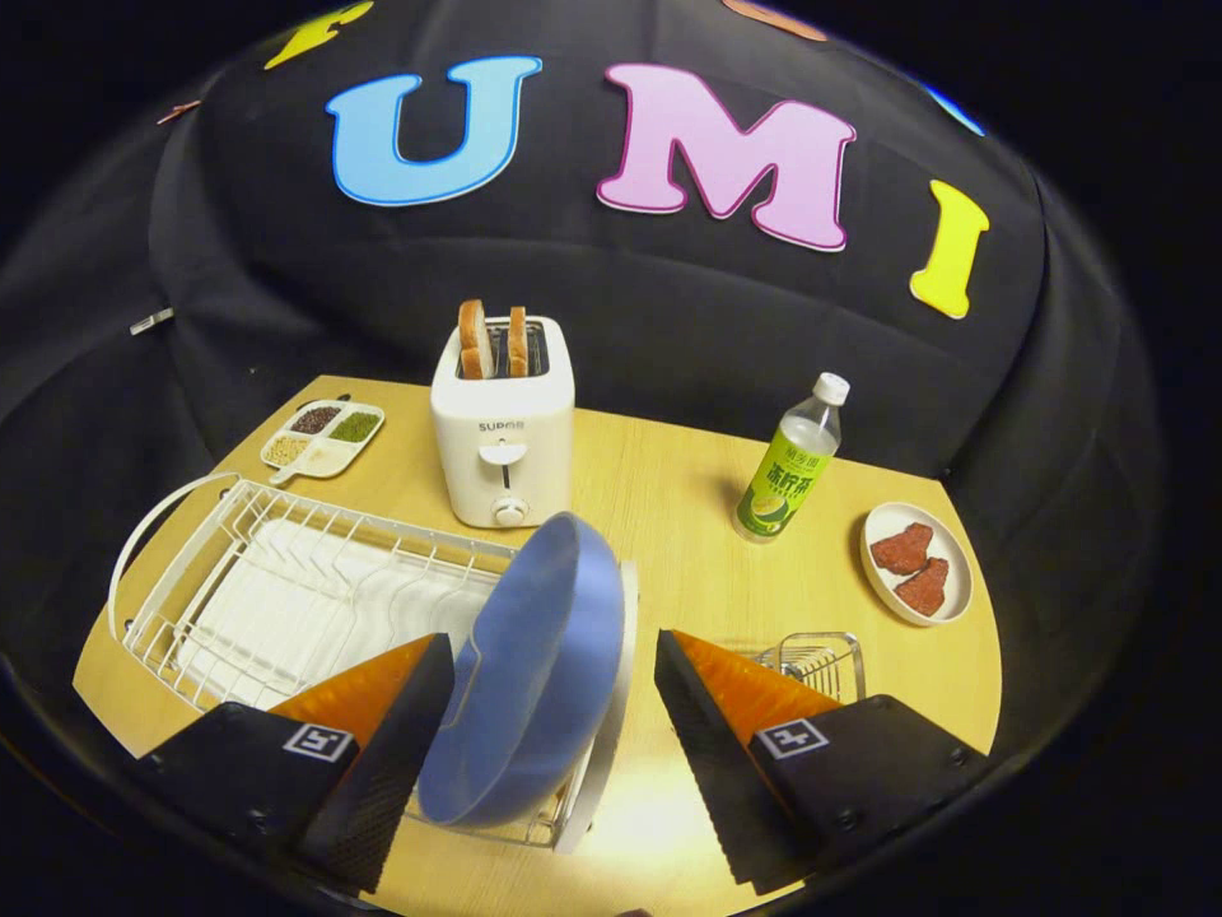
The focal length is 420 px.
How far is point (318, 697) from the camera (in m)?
0.08
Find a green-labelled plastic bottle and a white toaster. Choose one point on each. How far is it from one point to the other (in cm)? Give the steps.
Green-labelled plastic bottle: pixel (802, 447), depth: about 32.5 cm
White toaster: pixel (503, 418), depth: about 31.3 cm
Difference in the image plane: about 25.8 cm
Depth difference = 32.5 - 31.3 = 1.2 cm
Distance = sqrt(difference in the image plane^2 + depth difference^2) = sqrt(25.8^2 + 1.2^2) = 25.8 cm
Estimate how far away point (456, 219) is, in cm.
44.4
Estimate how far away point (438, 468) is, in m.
0.47
